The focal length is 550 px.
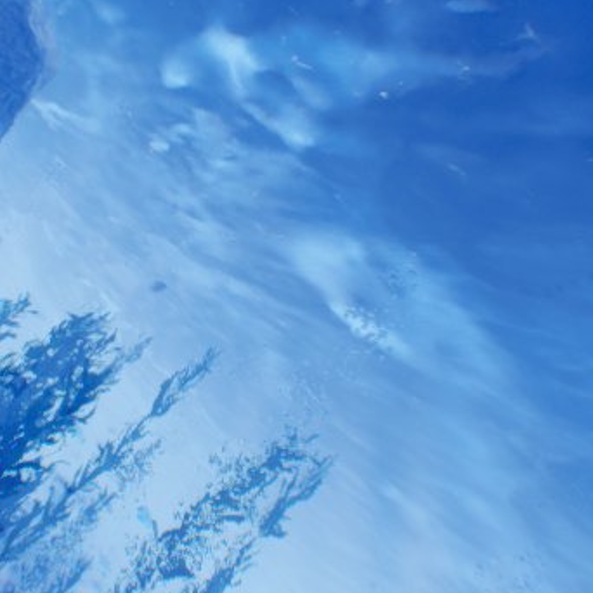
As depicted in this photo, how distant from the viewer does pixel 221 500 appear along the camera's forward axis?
10548 mm

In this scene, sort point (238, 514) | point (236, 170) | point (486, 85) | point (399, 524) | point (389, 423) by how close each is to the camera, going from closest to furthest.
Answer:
point (486, 85) < point (238, 514) < point (236, 170) < point (389, 423) < point (399, 524)

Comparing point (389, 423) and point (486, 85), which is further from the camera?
point (389, 423)

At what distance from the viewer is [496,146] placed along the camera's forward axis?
34.1 ft

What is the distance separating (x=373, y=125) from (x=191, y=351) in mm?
18151

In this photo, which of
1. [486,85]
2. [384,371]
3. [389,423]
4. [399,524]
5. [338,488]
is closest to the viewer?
[486,85]

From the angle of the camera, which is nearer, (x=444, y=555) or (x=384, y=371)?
(x=384, y=371)

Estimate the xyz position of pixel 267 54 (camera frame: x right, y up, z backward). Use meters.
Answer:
(-0.67, 5.44, -12.07)

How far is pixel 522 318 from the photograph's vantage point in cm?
1273

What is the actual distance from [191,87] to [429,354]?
948 centimetres

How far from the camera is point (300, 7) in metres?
10.8

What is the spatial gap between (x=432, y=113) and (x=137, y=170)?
39.2 feet

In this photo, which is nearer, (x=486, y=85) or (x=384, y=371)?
(x=486, y=85)

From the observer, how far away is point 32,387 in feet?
35.1

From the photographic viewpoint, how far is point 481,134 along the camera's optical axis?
10417 millimetres

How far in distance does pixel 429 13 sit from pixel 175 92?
7.92 metres

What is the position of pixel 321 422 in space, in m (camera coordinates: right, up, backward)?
(0.75, -4.74, -22.50)

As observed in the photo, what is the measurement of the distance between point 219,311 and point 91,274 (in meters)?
12.3

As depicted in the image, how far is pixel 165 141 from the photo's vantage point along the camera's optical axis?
1687cm

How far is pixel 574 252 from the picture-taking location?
10.9 metres

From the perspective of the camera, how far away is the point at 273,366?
2222cm

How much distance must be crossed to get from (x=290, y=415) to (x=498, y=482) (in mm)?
8934

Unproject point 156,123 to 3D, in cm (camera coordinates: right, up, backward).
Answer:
(-441, 545, -1655)
